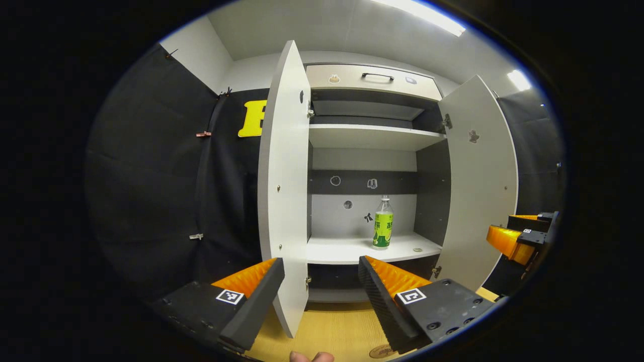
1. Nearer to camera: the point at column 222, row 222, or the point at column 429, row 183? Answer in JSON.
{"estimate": "point at column 429, row 183"}
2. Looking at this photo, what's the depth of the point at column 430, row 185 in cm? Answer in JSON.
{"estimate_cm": 57.2}
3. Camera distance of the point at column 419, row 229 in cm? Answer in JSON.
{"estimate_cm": 63.1}
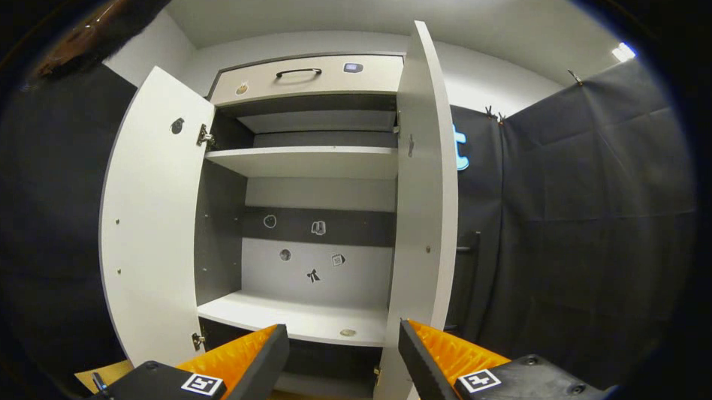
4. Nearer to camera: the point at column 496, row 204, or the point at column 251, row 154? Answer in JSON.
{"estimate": "point at column 251, row 154"}
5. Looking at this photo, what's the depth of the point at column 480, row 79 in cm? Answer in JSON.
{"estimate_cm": 139.8}
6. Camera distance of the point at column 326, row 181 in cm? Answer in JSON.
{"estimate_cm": 79.6}
